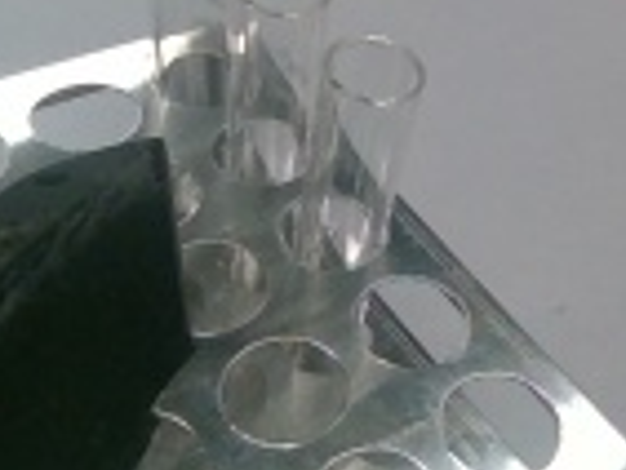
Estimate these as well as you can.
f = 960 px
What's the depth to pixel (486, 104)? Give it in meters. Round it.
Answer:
0.31
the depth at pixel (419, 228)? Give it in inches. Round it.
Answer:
7
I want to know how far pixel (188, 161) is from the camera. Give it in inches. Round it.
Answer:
7
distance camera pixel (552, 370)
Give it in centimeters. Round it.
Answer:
15
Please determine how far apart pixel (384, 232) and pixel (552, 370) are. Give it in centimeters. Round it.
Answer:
4
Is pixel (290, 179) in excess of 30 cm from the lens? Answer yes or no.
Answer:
no
